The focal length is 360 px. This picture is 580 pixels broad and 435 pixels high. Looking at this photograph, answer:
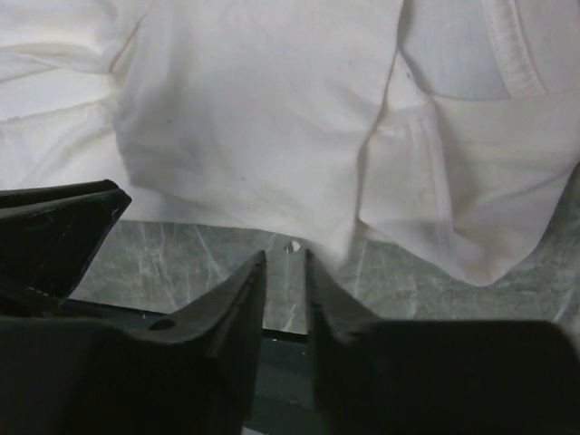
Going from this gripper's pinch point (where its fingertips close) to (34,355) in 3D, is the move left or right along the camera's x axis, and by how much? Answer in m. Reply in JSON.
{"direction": "left", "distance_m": 0.018}

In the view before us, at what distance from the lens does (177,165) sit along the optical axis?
0.856 feet

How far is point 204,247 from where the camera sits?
291mm

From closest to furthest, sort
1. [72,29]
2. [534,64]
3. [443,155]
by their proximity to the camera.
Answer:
1. [534,64]
2. [443,155]
3. [72,29]

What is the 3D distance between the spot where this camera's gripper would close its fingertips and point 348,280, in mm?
88

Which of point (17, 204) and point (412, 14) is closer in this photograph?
point (412, 14)

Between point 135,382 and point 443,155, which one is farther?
point 443,155

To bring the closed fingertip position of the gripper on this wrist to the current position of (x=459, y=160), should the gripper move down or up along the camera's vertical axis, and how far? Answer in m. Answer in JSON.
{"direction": "up", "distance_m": 0.044}

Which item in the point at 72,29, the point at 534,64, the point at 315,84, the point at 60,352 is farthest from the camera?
the point at 72,29

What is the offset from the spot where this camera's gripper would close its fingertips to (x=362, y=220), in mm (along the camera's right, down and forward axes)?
(42, -15, 51)

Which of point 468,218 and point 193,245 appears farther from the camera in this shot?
point 193,245

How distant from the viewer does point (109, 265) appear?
15.51 inches

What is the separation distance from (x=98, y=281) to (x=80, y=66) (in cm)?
25.4

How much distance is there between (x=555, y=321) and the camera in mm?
169

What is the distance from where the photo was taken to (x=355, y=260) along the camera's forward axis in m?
0.217

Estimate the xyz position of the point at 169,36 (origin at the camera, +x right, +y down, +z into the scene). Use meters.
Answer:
(-0.082, -0.115, 0.227)

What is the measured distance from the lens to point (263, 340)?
0.957ft

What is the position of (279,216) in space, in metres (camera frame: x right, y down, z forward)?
(-0.012, 0.001, 0.232)

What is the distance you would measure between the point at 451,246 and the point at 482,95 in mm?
72

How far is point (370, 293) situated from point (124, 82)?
22.6 centimetres

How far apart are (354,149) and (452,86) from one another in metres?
0.054

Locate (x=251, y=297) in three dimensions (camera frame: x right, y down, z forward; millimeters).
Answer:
(-15, 27, 118)

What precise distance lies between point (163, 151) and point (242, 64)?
0.321 feet

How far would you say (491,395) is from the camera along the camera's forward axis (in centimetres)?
2.9

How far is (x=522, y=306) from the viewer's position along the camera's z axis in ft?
0.574

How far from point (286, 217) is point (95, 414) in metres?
0.194

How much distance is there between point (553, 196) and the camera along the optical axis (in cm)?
15.0
